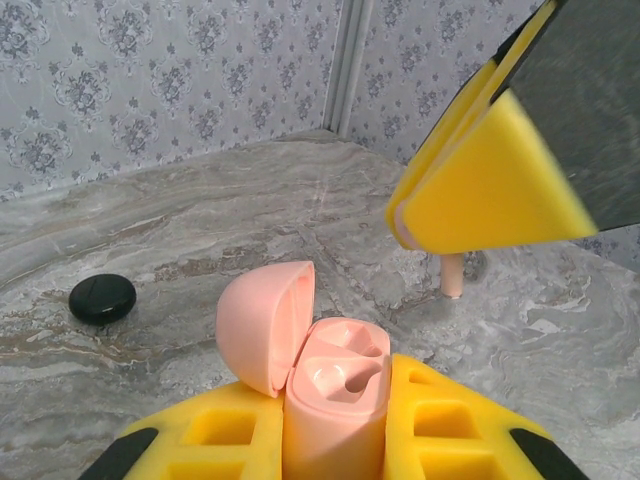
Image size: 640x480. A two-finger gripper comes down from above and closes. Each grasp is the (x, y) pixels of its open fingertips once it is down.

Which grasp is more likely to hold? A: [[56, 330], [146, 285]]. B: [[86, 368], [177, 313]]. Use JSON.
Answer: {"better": "A", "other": "misses"}

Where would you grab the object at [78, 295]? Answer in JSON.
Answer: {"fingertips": [[54, 315], [149, 294]]}

